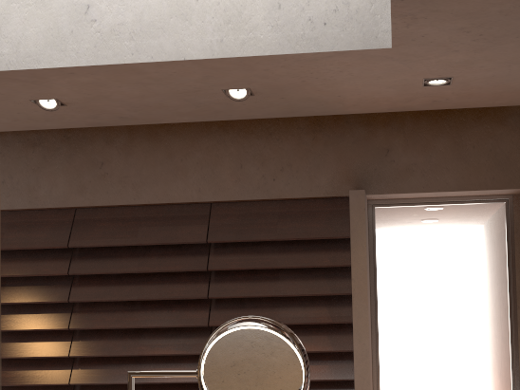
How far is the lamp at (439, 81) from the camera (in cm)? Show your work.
Opposite edges: (423, 83), (451, 81)
Actual span ≈ 16.1 cm
Span in the image = √((451 − 423)² + (83 − 81)²) = 28 px
Focal length ≈ 840 px
Depth = focal length × actual span ÷ span in the image = 840 × 16.1 ÷ 28 = 483.0 cm
